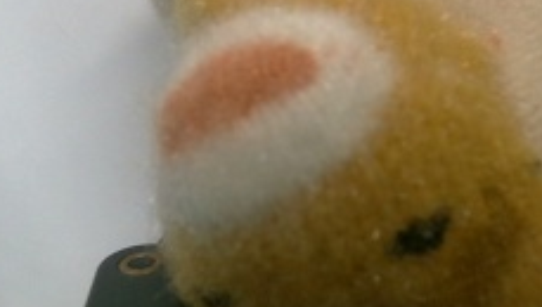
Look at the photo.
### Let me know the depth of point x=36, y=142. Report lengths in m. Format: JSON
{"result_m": 0.150}

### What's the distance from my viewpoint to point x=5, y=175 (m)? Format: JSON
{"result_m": 0.147}

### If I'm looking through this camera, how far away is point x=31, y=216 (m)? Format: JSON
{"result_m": 0.143}

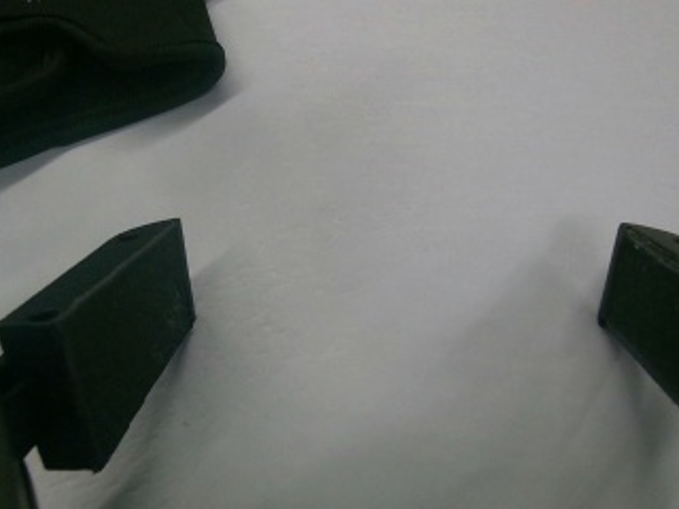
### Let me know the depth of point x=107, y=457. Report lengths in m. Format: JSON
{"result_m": 0.068}

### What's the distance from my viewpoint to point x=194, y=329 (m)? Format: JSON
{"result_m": 0.101}

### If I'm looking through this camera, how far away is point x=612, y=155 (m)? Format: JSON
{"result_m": 0.116}

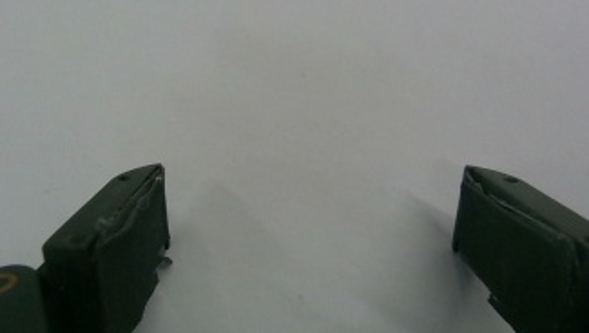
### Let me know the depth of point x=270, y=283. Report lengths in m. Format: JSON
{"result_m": 0.102}

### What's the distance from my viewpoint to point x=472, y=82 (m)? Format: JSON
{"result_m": 0.138}

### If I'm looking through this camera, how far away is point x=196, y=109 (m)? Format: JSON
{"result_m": 0.127}

